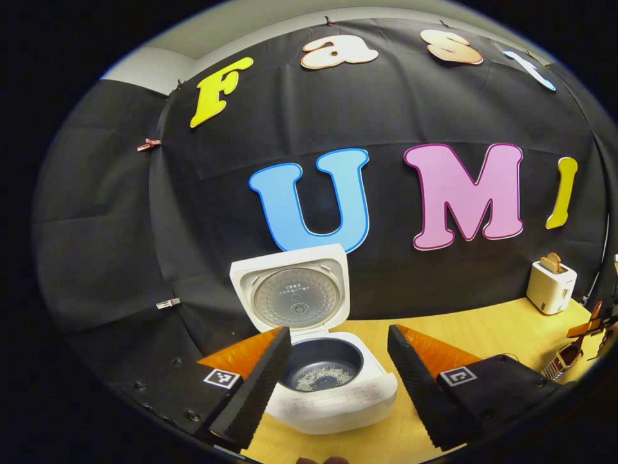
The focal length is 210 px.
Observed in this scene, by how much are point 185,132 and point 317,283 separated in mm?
748

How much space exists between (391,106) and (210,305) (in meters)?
0.968

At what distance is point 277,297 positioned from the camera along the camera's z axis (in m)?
0.417

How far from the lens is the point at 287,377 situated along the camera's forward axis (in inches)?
14.73

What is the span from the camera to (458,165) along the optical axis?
372 millimetres

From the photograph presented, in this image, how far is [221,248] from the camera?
68.2cm

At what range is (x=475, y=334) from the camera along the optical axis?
1.348 ft

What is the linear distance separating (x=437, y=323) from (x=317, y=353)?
0.434m

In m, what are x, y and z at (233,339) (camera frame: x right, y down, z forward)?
(-0.349, 0.520, 0.746)

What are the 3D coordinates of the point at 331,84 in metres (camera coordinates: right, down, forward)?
(0.040, -0.452, 0.417)

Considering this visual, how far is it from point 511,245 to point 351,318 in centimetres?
61.0

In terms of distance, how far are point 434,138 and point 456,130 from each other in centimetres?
6.7

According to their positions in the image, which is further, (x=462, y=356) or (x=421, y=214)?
(x=421, y=214)

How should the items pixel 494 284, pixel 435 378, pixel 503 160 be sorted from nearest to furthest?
pixel 435 378 → pixel 503 160 → pixel 494 284

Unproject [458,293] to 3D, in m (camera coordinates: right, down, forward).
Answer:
(0.479, 0.229, 0.514)

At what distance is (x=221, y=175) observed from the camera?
583 mm

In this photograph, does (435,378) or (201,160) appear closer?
(435,378)

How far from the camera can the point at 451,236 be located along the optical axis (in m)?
0.447

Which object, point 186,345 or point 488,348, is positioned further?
point 186,345

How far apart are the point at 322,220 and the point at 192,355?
2.664ft

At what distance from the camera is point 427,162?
1.303 feet

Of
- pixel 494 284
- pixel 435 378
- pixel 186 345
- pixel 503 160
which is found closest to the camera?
pixel 435 378

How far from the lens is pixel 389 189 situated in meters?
0.457
